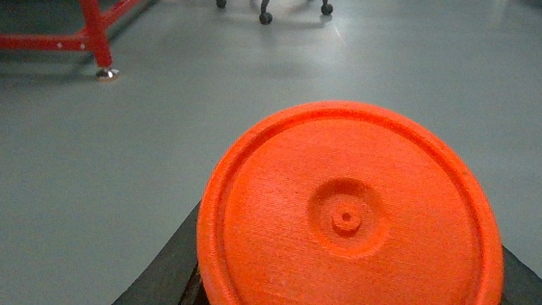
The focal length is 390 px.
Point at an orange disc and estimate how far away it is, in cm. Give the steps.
Pixel: (345, 220)
Opposite edges: (199, 215), (493, 215)
Size in pixels = 493 - 199 = 294 px
True size ≈ 5.0 cm
Depth = focal length × true size / size in pixels = 390 × 5.0 / 294 = 6.6 cm
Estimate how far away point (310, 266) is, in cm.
6.2
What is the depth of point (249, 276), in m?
0.06
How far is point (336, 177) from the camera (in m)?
0.07
